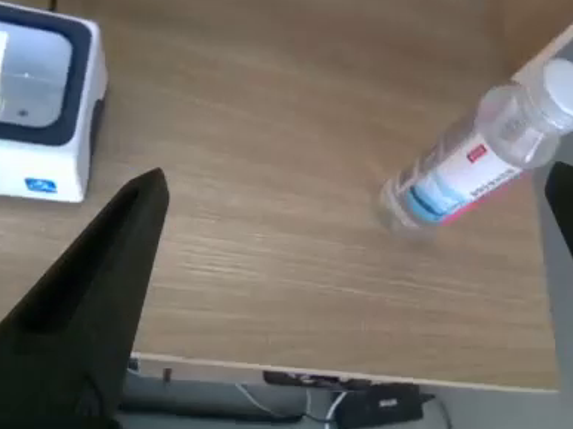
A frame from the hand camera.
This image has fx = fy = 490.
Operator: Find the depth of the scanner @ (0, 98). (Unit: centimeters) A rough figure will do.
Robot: 32 cm
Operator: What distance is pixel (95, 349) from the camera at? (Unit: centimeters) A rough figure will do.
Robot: 8 cm
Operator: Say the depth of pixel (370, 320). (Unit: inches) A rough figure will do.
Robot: 16 in
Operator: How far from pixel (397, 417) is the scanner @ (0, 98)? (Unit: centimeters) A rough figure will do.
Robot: 108 cm
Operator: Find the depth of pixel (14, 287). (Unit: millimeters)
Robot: 340 mm
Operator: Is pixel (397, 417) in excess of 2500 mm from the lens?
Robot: no
